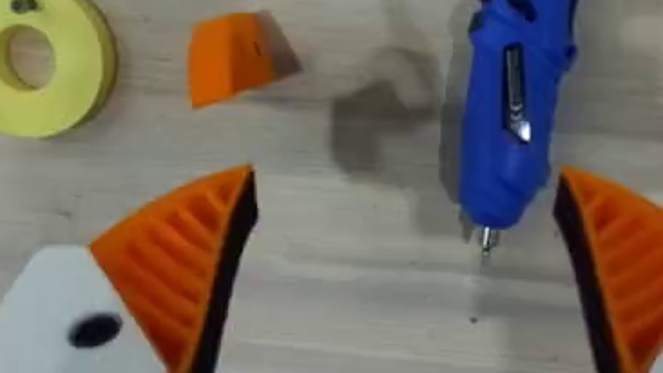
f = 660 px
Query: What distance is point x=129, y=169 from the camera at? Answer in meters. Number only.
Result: 0.40
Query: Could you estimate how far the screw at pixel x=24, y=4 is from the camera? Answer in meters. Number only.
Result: 0.36
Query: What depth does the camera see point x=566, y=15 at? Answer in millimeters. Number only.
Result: 317
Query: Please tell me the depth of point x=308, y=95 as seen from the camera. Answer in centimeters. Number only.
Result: 38
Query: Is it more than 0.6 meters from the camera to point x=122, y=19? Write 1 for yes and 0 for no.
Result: 0
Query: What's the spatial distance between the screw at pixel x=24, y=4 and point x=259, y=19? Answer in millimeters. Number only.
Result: 124
